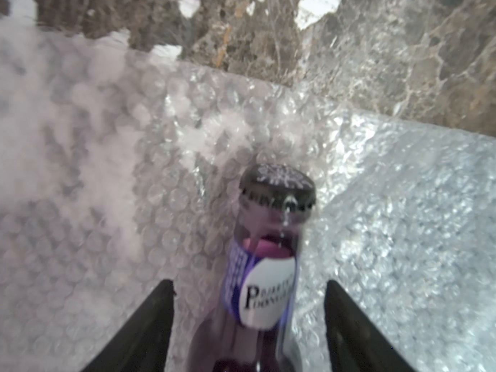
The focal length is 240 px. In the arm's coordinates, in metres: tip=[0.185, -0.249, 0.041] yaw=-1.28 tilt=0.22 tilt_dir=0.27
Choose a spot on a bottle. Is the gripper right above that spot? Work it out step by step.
Bottle: pixel (242, 338)
Where the gripper would land: (248, 292)
Offset right in the picture ≈ -0.001 m
Offset up in the picture ≈ -0.008 m
Picture right, in the arm's axes = (cos(yaw), sin(yaw)) = (cos(-1.28), sin(-1.28)) = (0.287, -0.958)
Picture up, in the arm's axes = (-sin(yaw), cos(yaw)) = (0.958, 0.287)
Move = offset right · picture right + offset up · picture up = -0.001 · (0.287, -0.958) + (-0.008) · (0.958, 0.287) = (-0.008, -0.001) m
New position = tip + move = (0.185, -0.249) + (-0.008, -0.001) = (0.177, -0.250) m
Distance to move = √((-0.008)² + (-0.001)²) = 0.008 m
Lined up (within 0.02 m)? 0.008 < 0.02, so yes
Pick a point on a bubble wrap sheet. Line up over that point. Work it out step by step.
Bubble wrap sheet: pixel (84, 148)
Where the gripper would land: (248, 292)
Offset right in the picture ≈ -0.075 m
Offset up in the picture ≈ 0.049 m
Picture right, in the arm's axes = (cos(yaw), sin(yaw)) = (cos(-1.28), sin(-1.28)) = (0.287, -0.958)
Picture up, in the arm's axes = (-sin(yaw), cos(yaw)) = (0.958, 0.287)
Move = offset right · picture right + offset up · picture up = -0.075 · (0.287, -0.958) + 0.049 · (0.958, 0.287) = (0.025, 0.086) m
New position = tip + move = (0.185, -0.249) + (0.025, 0.086) = (0.210, -0.163) m
Distance to move = √(0.025² + 0.086²) = 0.090 m
Lined up to begin with (within 0.02 m)? 0.090 ≥ 0.02, so no
